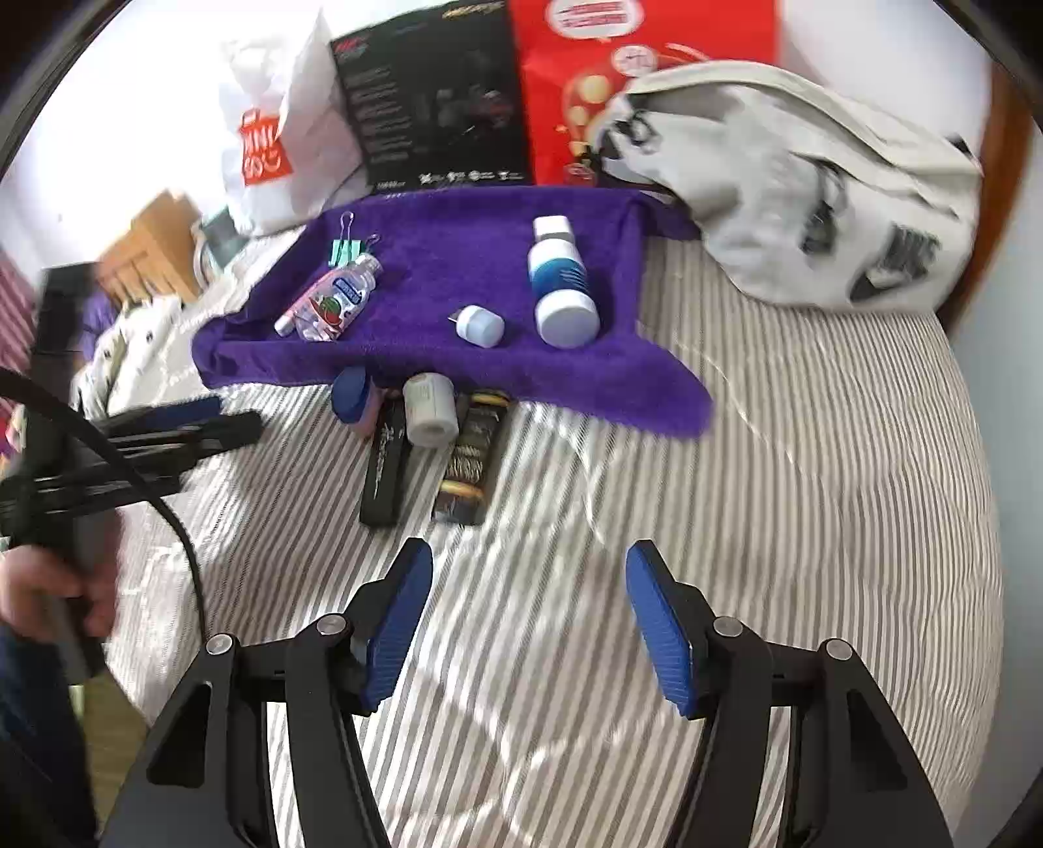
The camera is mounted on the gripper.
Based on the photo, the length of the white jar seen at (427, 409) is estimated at 4.2 centimeters.
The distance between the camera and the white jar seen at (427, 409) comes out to 20.5 centimeters.
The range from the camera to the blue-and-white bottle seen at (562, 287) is 22.4 centimeters.
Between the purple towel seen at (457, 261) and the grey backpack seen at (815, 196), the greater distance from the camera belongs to the purple towel.
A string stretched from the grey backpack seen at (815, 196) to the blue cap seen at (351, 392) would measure 31.3 centimeters.
